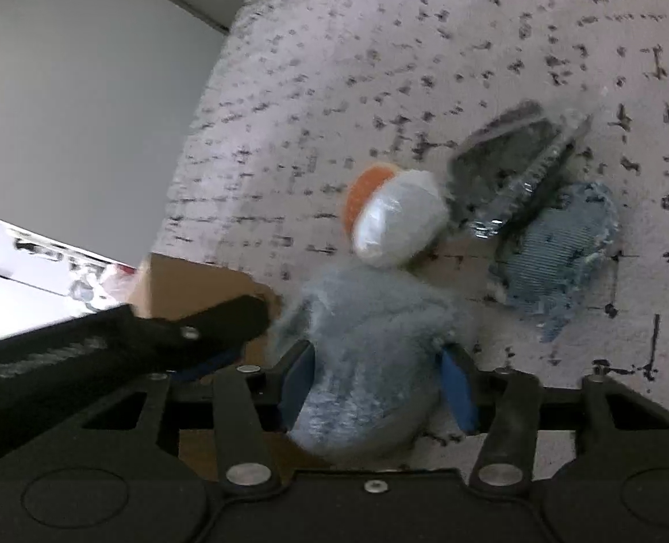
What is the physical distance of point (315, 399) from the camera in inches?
6.09

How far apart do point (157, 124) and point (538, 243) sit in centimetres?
145.8

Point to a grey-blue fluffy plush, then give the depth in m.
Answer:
(369,346), 0.148 m

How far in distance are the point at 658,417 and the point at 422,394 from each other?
0.341 feet

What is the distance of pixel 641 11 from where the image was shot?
0.146m

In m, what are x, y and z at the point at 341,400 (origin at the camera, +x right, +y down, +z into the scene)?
(0.002, 0.047, 0.151)

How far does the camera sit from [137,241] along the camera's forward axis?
1.353m

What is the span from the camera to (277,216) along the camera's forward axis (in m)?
0.329

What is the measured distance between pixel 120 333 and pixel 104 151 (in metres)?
1.373

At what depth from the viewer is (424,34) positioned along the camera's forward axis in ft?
0.847

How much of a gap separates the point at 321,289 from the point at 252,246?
0.191 meters

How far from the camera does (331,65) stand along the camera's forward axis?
32.2 centimetres

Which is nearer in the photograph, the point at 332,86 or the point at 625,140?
the point at 625,140

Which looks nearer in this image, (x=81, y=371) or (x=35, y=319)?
(x=81, y=371)

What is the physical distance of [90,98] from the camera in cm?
114.8

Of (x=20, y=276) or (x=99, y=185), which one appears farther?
(x=20, y=276)

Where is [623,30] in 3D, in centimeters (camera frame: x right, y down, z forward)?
(14.2, -12.0, 15.3)

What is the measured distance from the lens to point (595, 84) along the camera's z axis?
16.2cm
